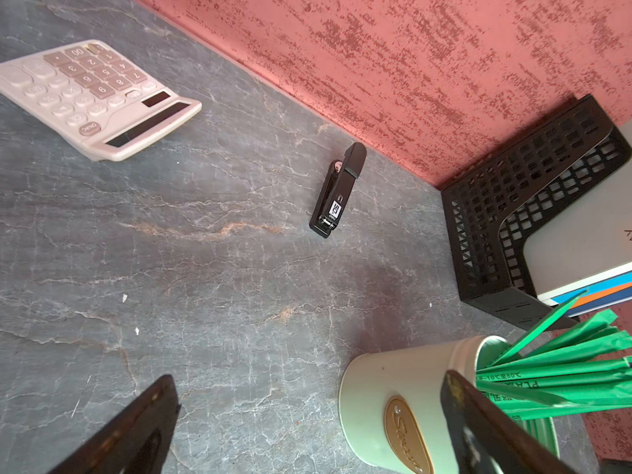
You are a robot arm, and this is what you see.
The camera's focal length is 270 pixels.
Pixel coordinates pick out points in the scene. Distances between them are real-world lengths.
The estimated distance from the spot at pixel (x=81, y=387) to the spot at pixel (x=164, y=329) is 63 mm.
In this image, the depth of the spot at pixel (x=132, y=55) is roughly 323 mm.
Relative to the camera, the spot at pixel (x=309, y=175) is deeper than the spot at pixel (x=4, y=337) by 234 mm.
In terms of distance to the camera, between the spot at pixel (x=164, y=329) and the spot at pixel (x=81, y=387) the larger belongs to the spot at pixel (x=164, y=329).
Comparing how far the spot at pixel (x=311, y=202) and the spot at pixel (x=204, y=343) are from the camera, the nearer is the spot at pixel (x=204, y=343).
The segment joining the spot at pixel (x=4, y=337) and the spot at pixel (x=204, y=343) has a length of 133 mm.
